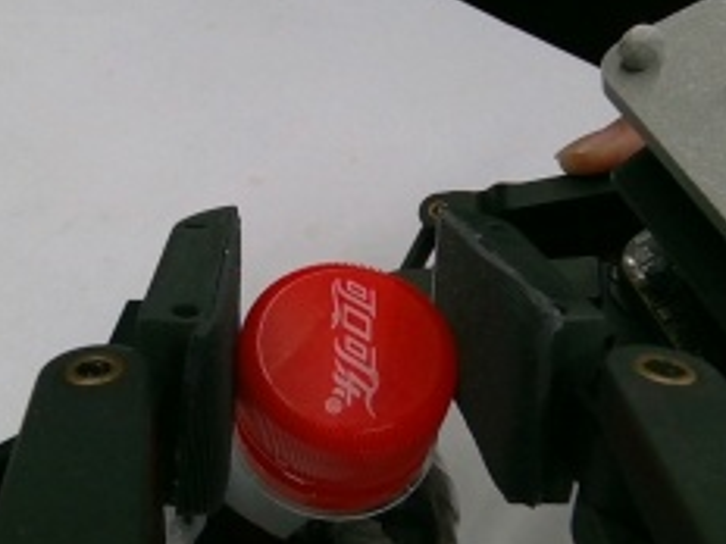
I'm about to grab the red cap seen at (348,348). How wide is it? (Unit: cm)
=> The estimated width of the red cap seen at (348,348) is 3 cm.
